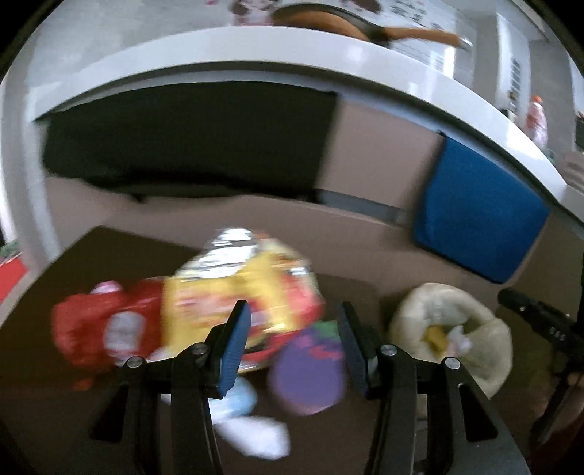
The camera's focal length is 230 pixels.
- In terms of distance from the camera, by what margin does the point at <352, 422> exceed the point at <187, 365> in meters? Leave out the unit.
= 0.101
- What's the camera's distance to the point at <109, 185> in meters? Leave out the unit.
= 0.282
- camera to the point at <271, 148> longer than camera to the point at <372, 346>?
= Yes
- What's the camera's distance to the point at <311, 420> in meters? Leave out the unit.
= 0.167
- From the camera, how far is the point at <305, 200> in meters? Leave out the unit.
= 0.318
